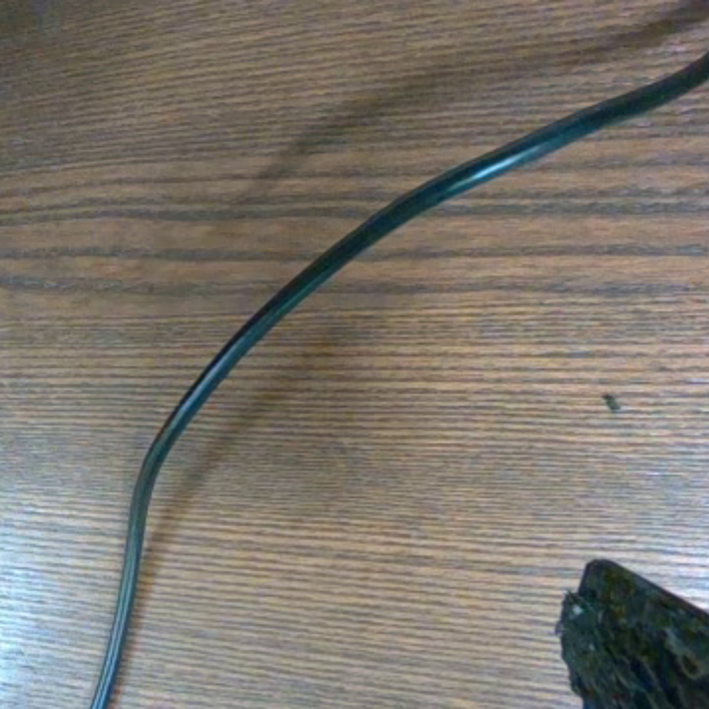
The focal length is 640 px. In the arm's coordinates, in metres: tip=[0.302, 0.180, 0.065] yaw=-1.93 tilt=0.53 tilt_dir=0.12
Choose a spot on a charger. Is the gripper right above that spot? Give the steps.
Charger: at (138, 495)
Where the gripper would land: (350, 495)
Offset right in the picture ~ -0.053 m
Offset up in the picture ~ 0.000 m
Picture right, in the arm's axes = (cos(yaw), sin(yaw)) = (cos(-1.93), sin(-1.93)) = (-0.352, -0.936)
Picture up, in the arm's axes = (-sin(yaw), cos(yaw)) = (0.936, -0.352)
Move = offset right * picture right + offset up * picture up = -0.053 * (-0.352, -0.936) + 0.000 * (0.936, -0.352) = (0.019, 0.050) m
Goal = tip + move = (0.302, 0.180) + (0.019, 0.050) = (0.321, 0.230) m
Distance to move = sqrt(0.019**2 + 0.050**2) = 0.053 m
Lined up (within 0.02 m)? 0.053 >= 0.02, so no
